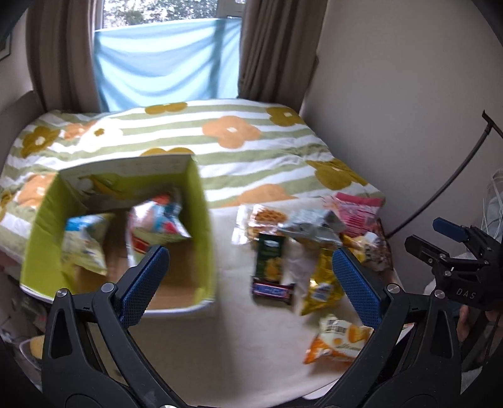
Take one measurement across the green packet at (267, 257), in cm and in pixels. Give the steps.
Physical size ≈ 4.8 cm
Edges: (256, 256), (281, 259)
Apparent size = √((281 − 256)² + (259 − 256)²) = 25 px
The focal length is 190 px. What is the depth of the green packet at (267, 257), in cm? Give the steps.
Depth = focal length × physical size ÷ apparent size = 190 × 4.8 ÷ 25 = 36.5 cm
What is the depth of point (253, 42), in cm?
108.2
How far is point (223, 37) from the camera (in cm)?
111.4
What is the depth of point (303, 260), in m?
0.347
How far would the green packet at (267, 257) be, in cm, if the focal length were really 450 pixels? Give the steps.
Depth = focal length × physical size ÷ apparent size = 450 × 4.8 ÷ 25 = 86.4 cm
